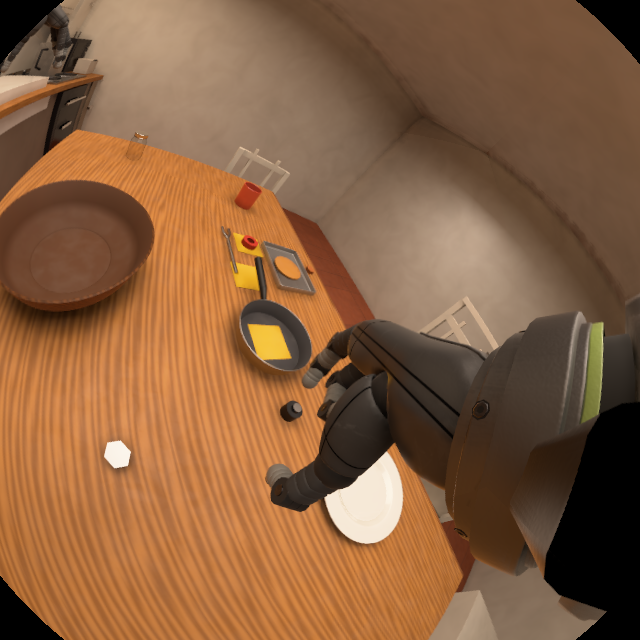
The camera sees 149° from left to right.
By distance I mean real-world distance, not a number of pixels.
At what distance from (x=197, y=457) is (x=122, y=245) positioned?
0.472 m

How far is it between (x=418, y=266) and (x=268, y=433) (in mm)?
3172

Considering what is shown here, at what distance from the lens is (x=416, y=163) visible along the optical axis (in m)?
3.108

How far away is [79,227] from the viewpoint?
13.83 inches

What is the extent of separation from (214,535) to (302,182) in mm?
4191

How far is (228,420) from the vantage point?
0.405 meters

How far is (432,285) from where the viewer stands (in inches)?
116.71

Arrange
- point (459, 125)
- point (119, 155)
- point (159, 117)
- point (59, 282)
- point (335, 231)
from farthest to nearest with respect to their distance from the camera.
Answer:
1. point (335, 231)
2. point (459, 125)
3. point (159, 117)
4. point (119, 155)
5. point (59, 282)

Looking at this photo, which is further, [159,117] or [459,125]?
[459,125]

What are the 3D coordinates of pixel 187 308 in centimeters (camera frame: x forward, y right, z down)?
(48.7, -29.0, -2.5)

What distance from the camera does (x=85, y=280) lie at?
326 millimetres

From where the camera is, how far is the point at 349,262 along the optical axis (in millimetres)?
3913

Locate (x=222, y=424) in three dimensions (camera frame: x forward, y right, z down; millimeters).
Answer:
(392, -175, 188)

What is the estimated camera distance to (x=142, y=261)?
0.362 meters

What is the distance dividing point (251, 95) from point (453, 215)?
3.037 m

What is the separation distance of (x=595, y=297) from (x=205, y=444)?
347.1 centimetres

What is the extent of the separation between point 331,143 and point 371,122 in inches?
29.75

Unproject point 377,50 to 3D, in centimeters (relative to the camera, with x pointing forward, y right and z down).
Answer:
(175.8, 75.0, -351.7)

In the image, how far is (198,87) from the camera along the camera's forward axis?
1.688 m

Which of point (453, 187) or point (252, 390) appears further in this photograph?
point (453, 187)

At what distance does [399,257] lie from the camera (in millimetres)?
3310

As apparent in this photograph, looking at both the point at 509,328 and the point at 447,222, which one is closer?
the point at 509,328

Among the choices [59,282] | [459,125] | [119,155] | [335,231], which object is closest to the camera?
[59,282]
